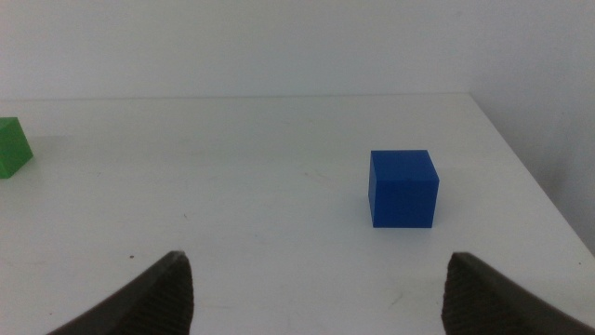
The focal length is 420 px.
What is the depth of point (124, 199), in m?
0.423
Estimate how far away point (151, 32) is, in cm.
59.7
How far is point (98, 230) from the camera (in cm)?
38.6
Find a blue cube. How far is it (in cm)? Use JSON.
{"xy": [403, 188], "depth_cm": 35.0}
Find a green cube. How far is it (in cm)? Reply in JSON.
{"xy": [13, 146], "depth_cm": 47.0}
